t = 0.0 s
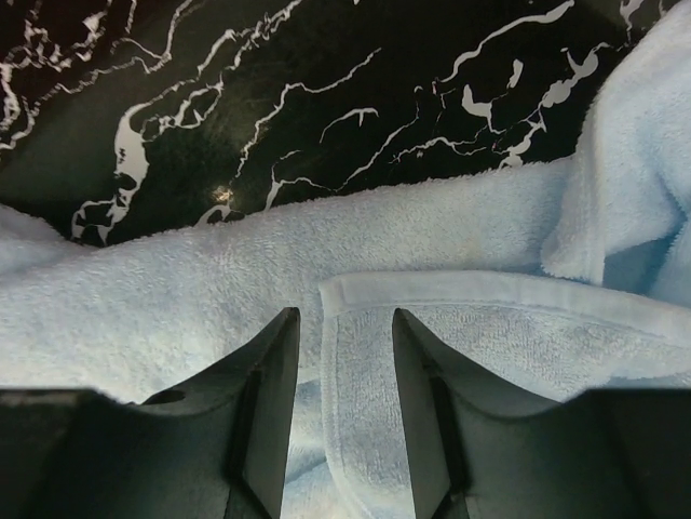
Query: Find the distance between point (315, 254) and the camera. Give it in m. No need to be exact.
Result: 0.17 m
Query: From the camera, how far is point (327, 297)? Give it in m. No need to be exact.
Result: 0.17 m
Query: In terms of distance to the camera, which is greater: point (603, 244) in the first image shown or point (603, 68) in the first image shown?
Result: point (603, 68) in the first image shown
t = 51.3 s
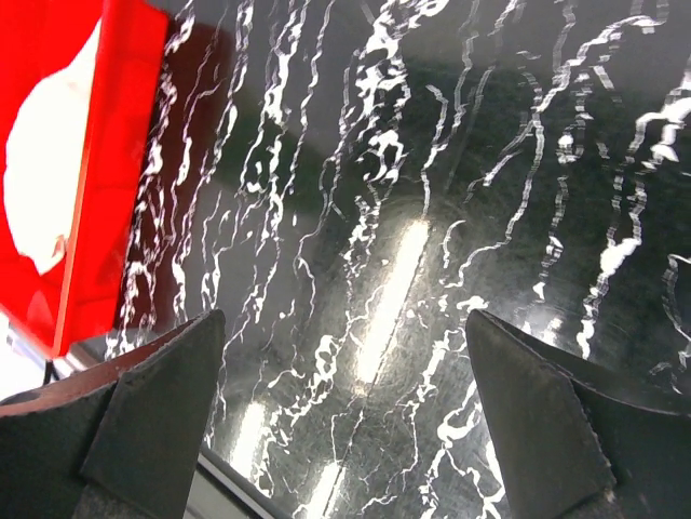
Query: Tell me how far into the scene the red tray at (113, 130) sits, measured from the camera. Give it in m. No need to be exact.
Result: 0.46 m
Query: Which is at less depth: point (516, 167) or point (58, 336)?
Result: point (516, 167)
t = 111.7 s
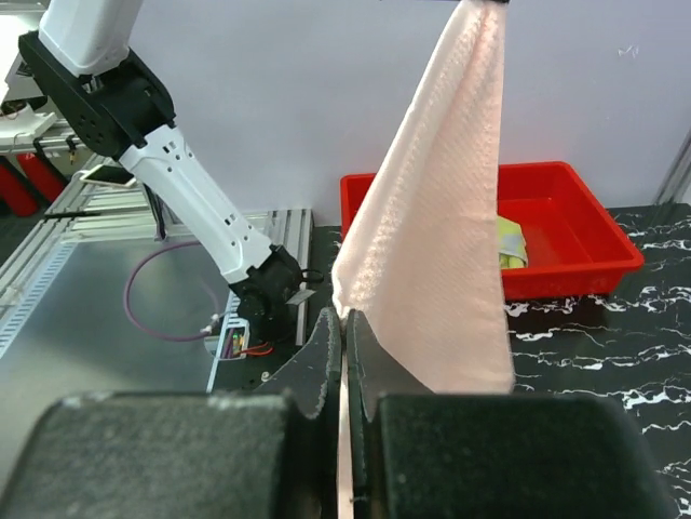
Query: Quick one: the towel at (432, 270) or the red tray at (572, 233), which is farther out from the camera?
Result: the red tray
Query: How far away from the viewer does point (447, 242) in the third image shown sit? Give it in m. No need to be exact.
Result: 0.21 m
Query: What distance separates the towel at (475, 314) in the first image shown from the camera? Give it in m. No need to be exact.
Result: 0.17 m
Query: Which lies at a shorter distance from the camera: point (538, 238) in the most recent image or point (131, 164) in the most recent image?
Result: point (131, 164) in the most recent image
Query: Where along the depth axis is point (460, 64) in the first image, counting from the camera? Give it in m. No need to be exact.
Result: 0.18 m
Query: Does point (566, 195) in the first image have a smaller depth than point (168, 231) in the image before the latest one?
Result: yes
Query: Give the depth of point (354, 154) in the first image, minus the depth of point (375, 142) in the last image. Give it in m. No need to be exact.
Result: -0.59 m
